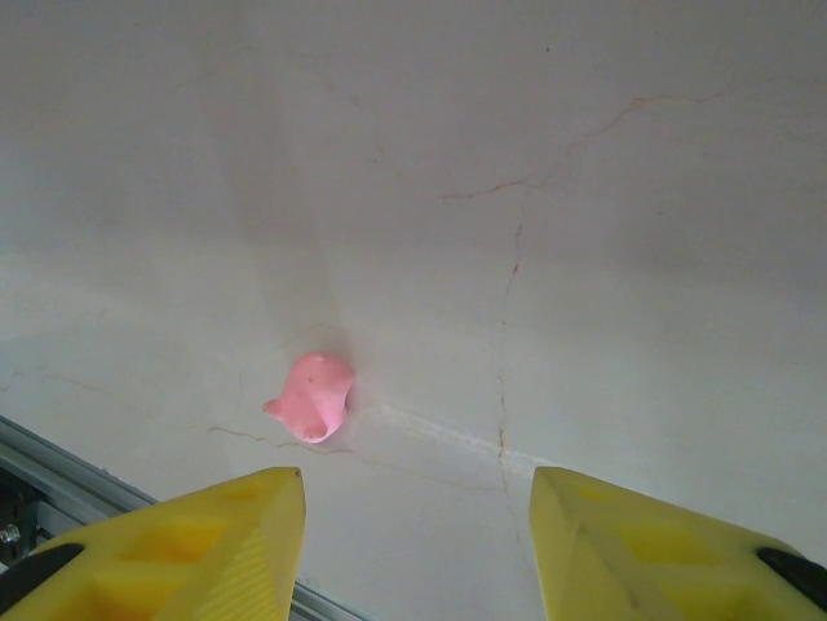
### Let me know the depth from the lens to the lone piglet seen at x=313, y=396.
23.2 cm.

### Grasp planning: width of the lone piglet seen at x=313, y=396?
3.4 cm.

